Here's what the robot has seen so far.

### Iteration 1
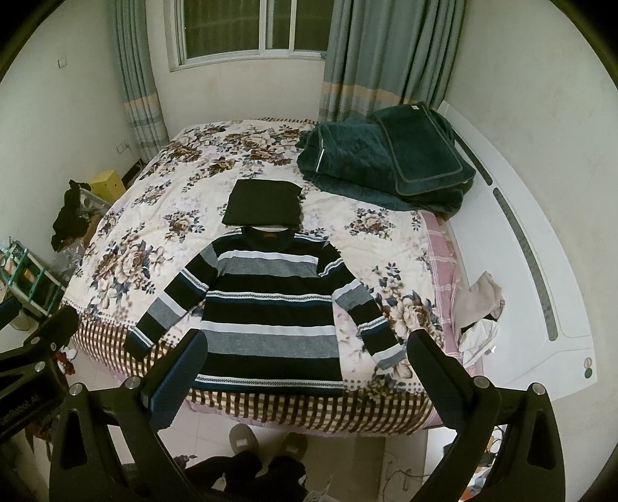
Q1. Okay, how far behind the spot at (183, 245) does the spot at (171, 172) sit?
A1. 10.4 inches.

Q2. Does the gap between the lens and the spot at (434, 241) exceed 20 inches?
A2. Yep.


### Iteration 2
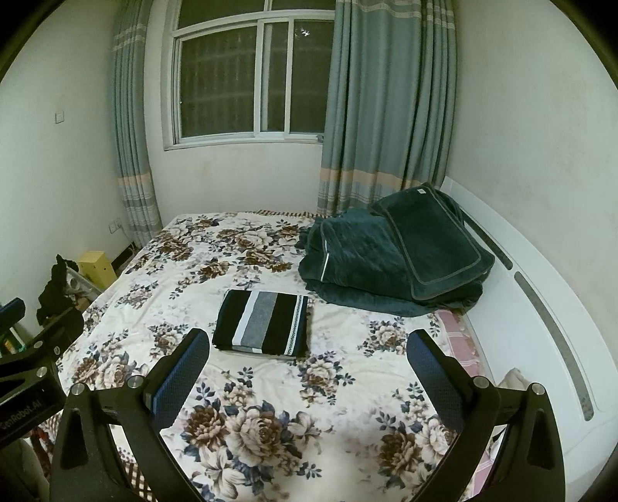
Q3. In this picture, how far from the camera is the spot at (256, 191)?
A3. 67.2 inches.

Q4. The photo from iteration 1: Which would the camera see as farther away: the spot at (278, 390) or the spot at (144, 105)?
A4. The spot at (144, 105).

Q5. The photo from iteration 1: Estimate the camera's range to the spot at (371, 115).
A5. 46.7 inches.

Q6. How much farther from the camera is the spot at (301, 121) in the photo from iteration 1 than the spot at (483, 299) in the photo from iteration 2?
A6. 24.0 inches.

